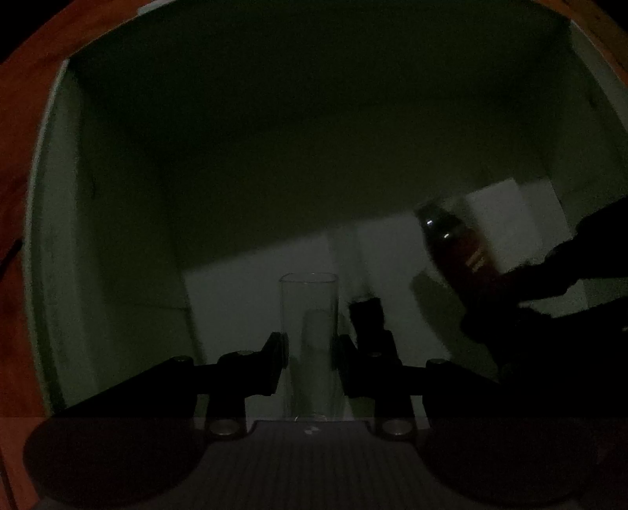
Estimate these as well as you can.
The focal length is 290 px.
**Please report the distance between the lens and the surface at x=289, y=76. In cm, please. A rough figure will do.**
16 centimeters

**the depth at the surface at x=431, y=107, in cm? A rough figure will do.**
22 centimeters

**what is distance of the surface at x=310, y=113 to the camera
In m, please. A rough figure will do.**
0.20 meters

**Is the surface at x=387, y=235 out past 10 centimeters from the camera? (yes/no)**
yes

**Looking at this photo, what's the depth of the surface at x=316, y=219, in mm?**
203 millimeters

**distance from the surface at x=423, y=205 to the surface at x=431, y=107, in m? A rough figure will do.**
0.10 meters

